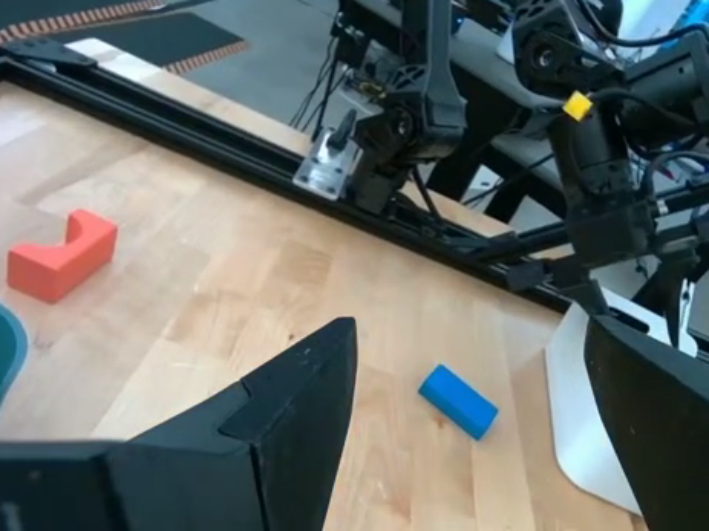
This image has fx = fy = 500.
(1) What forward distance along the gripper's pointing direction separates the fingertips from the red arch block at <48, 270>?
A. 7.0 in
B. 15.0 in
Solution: A.
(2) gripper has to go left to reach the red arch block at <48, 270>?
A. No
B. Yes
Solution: B.
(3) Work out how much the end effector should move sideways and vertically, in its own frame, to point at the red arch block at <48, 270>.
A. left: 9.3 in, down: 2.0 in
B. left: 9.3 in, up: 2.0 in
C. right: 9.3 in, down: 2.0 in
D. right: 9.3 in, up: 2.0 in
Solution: A.
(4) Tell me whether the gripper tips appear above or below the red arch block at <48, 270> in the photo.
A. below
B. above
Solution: A.
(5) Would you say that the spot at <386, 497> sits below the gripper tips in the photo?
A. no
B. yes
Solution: B.
